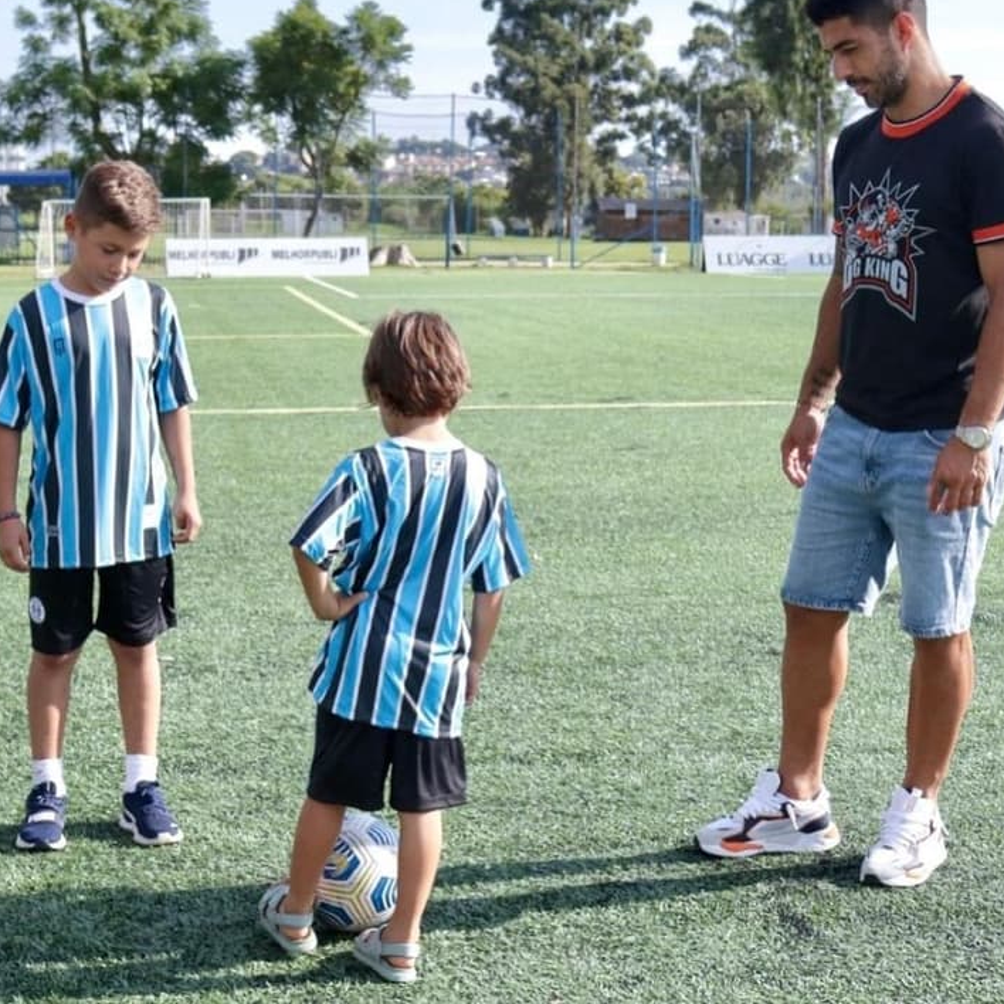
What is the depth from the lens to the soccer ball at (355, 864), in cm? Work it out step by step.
Edges: (374, 813), (350, 934)
Real size across the line of sight ≈ 25.9 cm
Size in pixels = √((374 - 350)² + (934 - 813)²) = 123 px
Focal length ≈ 1580 px
Depth = focal length · real size / size in pixels = 1580 · 25.9 / 123 = 332.7 cm
